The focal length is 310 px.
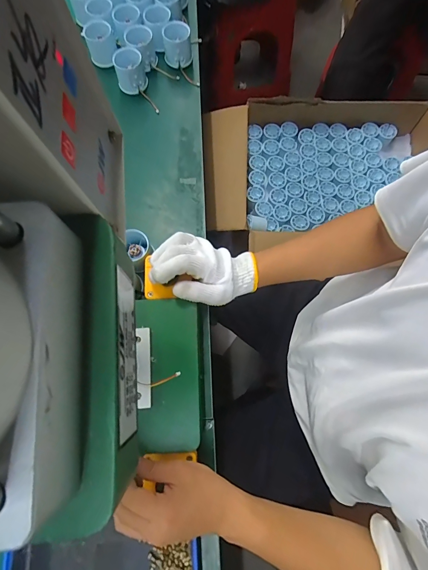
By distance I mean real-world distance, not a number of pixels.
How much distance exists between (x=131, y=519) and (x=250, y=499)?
13.4 centimetres

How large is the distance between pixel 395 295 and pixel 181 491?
0.956 ft

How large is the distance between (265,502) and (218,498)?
73 mm

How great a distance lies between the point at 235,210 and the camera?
897 mm

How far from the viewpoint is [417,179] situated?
1.088 ft

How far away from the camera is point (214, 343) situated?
3.887 feet

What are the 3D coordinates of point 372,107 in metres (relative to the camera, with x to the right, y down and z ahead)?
(0.496, -0.556, 0.975)

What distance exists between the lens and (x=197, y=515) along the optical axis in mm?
321

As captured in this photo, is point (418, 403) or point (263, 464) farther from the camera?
point (263, 464)

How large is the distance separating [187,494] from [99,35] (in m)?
0.766

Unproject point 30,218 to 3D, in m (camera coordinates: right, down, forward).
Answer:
(-0.067, -0.024, 0.113)

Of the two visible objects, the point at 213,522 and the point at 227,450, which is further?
the point at 227,450

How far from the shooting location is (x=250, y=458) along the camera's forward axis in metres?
0.582

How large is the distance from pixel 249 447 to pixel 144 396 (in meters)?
0.302

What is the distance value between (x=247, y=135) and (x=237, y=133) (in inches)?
1.52

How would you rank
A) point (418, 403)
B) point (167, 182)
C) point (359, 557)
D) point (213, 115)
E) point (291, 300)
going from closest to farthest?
point (418, 403) < point (359, 557) < point (167, 182) < point (291, 300) < point (213, 115)

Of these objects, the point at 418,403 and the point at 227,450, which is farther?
the point at 227,450

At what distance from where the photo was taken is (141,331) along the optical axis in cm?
40.7

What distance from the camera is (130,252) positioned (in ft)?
1.589

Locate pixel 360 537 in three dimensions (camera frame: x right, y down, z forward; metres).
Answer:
(0.173, 0.300, 0.370)

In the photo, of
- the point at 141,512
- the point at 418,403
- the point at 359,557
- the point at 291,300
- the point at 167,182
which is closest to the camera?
the point at 418,403

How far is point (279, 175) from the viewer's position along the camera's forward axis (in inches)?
39.04

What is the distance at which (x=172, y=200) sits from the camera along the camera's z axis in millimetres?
547
